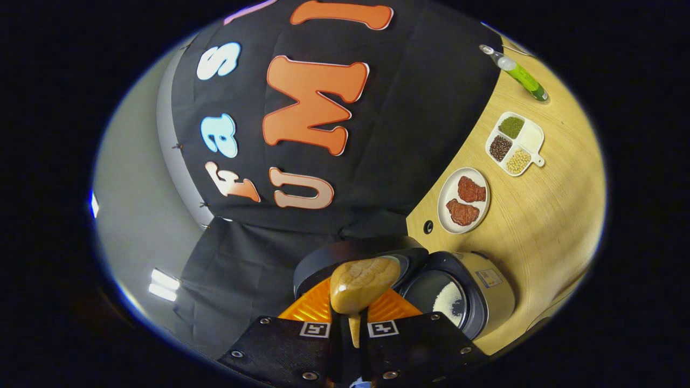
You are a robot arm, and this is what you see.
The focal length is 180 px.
(1) Check the photo: how much farther is point (377, 154) than point (481, 247) (mm)?
Solution: From the viewpoint, point (377, 154) is farther than point (481, 247) by approximately 247 millimetres.
(2) Quick one: depth of point (487, 189) (mm)?
Solution: Relative to the camera, point (487, 189) sits at a depth of 332 millimetres.
(3) Point (406, 196) and point (455, 145): which one is nearer to the camera?
Solution: Of point (455, 145) and point (406, 196), the one nearer the lens is point (455, 145).
